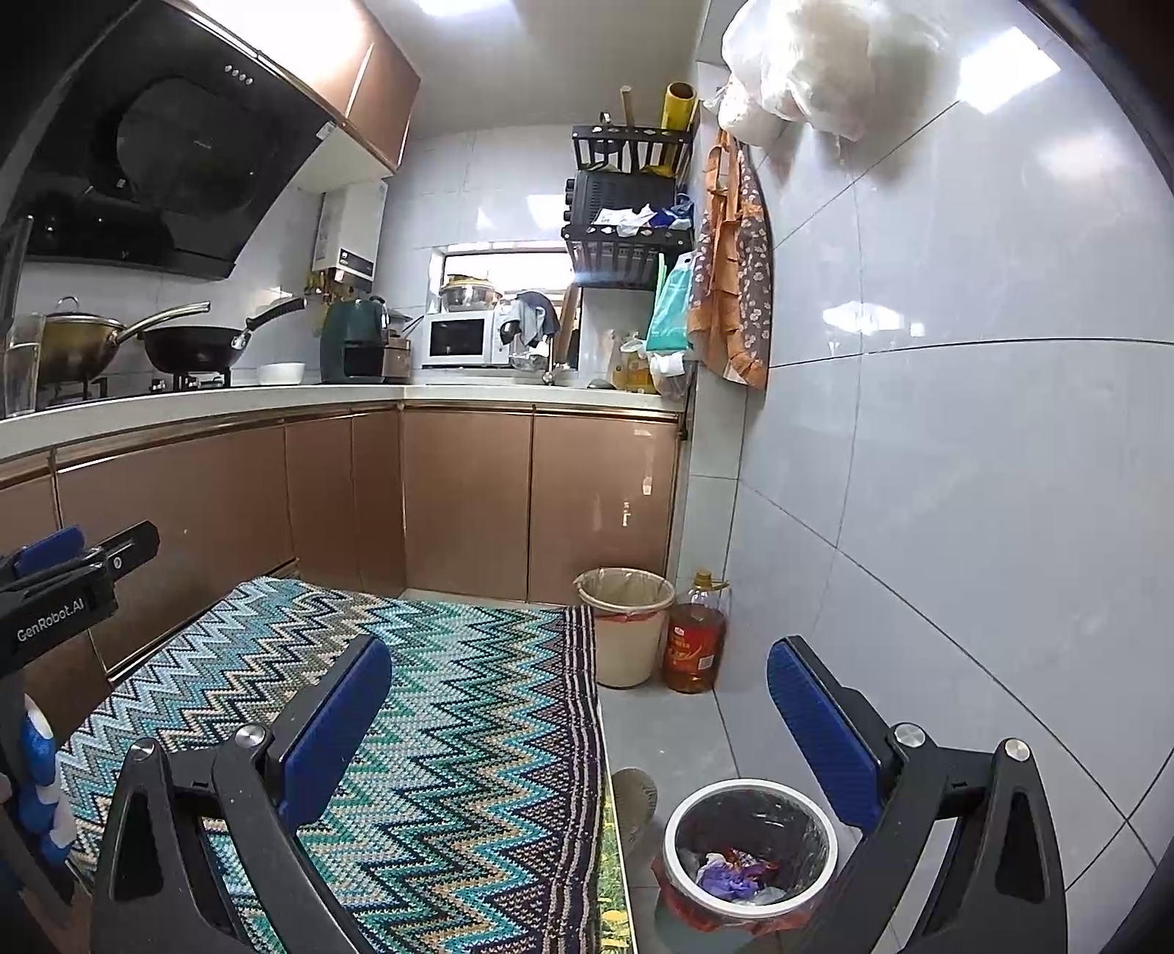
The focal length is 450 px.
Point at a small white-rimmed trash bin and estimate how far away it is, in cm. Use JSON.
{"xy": [749, 856], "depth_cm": 53.9}
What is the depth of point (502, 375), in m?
1.886
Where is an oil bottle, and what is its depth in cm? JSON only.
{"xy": [694, 639], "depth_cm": 117.6}
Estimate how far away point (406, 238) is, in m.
1.770
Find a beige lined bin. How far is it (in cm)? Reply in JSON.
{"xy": [626, 624], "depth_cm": 115.3}
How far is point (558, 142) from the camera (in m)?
1.644
